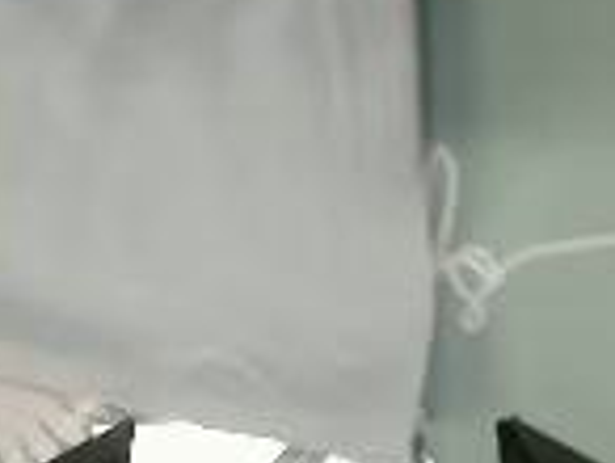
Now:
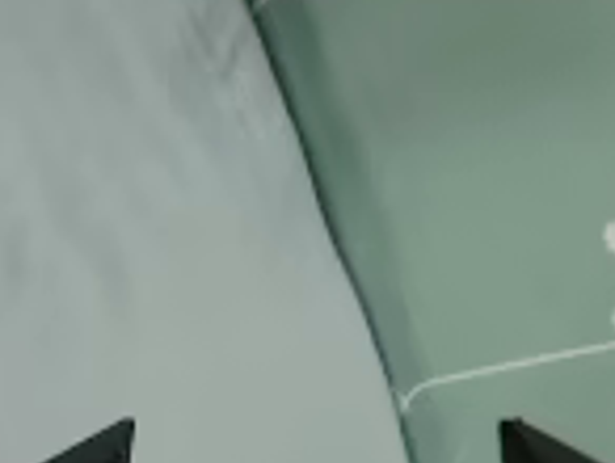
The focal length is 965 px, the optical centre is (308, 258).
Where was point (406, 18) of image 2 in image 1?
out of view
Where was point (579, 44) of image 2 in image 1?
out of view
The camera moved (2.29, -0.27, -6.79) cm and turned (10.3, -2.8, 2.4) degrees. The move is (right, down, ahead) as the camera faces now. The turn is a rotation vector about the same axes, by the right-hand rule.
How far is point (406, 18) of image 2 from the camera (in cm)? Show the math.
Match in image 1: out of view, so can't triangulate
Depth ≈ 24.4 cm
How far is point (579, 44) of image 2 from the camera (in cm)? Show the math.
Match in image 1: out of view, so can't triangulate
Depth ≈ 22.5 cm
